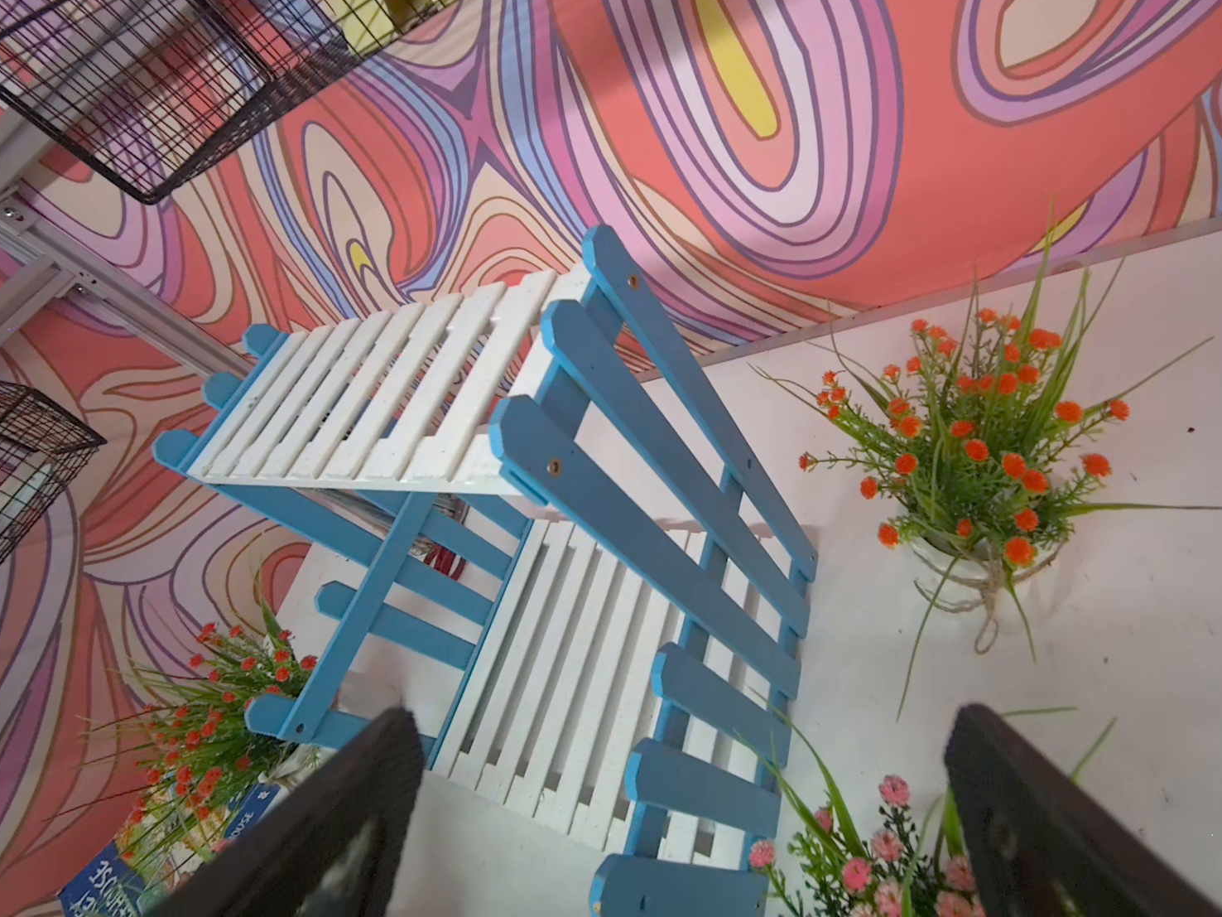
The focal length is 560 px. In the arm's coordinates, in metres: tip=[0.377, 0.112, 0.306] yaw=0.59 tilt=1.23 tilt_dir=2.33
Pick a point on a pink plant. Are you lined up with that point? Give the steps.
Pink plant: at (895, 790)
Going straight down, the gripper lands at: (872, 851)
Offset right in the image ≈ 0.010 m
Offset up in the image ≈ 0.019 m
Image right, in the arm's axes = (cos(yaw), sin(yaw)) = (cos(0.59), sin(0.59)) = (0.831, 0.556)
Image up, in the arm's axes = (-sin(yaw), cos(yaw)) = (-0.556, 0.831)
Move = offset right * image right + offset up * image up = 0.010 * (0.831, 0.556) + 0.019 * (-0.556, 0.831) = (-0.002, 0.021) m
Goal = tip + move = (0.377, 0.112) + (-0.002, 0.021) = (0.375, 0.133) m
Length of the move = sqrt((-0.002)^2 + 0.021^2) = 0.021 m
Lined up (within 0.02 m)? 0.021 >= 0.02, so no
